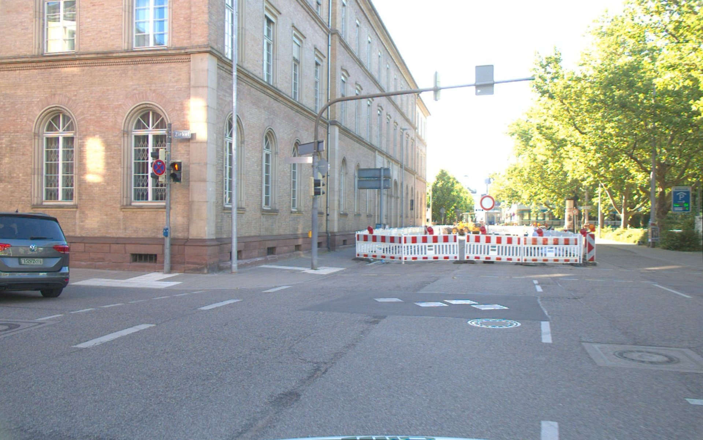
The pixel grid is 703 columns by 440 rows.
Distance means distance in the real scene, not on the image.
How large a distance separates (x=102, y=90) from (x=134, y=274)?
5.22 meters

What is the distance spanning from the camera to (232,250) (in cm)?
1804

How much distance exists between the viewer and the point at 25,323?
8.54 m

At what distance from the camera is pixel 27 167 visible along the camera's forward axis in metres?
17.8

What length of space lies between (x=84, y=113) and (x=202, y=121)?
3831 millimetres

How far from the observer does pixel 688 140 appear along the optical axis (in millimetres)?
32530

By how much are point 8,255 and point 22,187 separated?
354 inches

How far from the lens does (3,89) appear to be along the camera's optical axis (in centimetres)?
1799

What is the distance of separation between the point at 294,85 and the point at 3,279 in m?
16.2

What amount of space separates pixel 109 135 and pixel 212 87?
339 centimetres

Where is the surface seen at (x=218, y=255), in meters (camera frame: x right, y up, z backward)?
(-3.95, -1.07, -16.82)

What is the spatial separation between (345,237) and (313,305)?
789 inches

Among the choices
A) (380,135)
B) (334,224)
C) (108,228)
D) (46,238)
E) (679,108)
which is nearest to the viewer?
(46,238)

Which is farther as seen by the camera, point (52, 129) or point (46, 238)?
point (52, 129)

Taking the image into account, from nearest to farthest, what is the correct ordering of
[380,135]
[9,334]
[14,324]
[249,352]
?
[249,352] < [9,334] < [14,324] < [380,135]

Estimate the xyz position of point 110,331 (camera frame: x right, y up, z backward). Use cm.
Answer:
(-332, -147, -795)

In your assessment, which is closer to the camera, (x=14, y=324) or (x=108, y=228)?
(x=14, y=324)

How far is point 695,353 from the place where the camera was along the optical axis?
6.82 m

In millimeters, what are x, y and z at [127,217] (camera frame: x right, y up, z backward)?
(-6603, -44, -17020)

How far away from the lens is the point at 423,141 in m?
67.1

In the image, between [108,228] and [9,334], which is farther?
[108,228]

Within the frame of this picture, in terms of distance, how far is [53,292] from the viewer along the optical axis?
11.4m

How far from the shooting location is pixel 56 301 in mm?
10866
